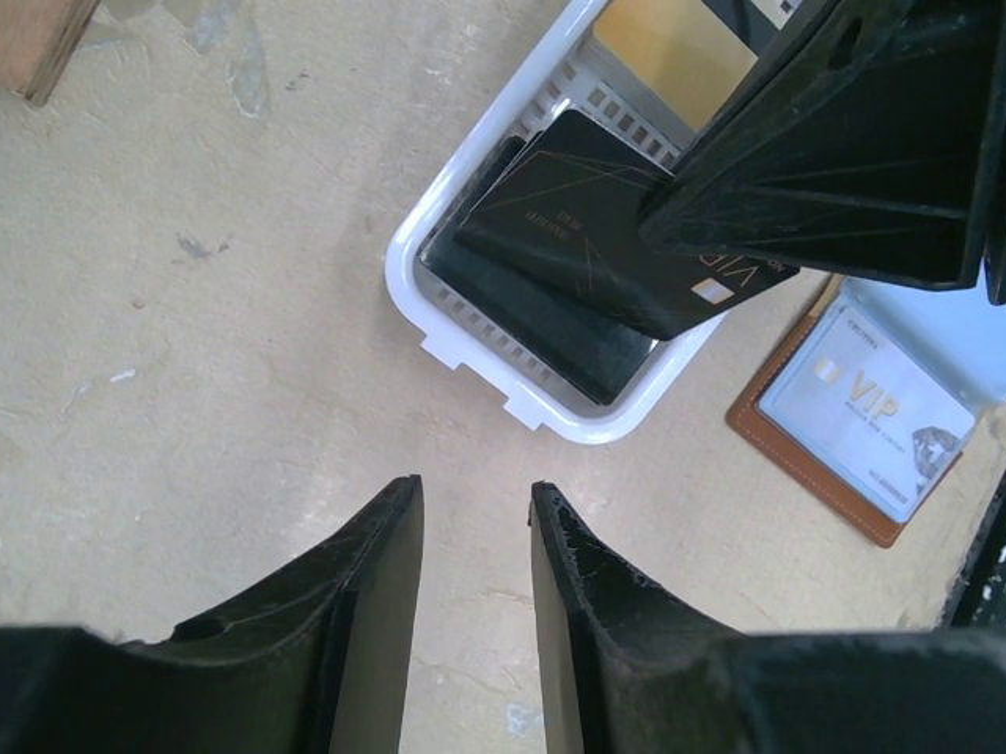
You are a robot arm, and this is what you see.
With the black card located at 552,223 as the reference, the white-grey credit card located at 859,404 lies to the right in the picture.
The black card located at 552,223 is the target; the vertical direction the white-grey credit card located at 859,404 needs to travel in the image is up.
